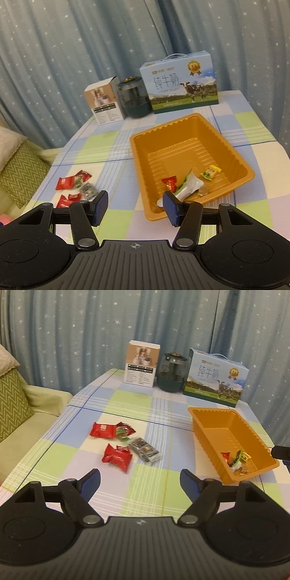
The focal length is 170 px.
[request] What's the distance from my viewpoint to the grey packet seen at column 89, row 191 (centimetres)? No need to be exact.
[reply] 42
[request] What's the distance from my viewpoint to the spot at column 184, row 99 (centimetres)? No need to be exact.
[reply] 63
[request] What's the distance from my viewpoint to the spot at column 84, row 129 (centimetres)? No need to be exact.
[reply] 80
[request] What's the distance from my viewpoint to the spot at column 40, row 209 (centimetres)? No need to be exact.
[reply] 7
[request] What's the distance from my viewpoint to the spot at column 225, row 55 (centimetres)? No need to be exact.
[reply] 64
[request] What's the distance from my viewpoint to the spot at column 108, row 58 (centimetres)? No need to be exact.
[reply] 78
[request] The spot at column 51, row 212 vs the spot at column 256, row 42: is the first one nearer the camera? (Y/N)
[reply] Y
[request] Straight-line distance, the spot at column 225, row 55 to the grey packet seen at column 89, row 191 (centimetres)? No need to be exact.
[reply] 79
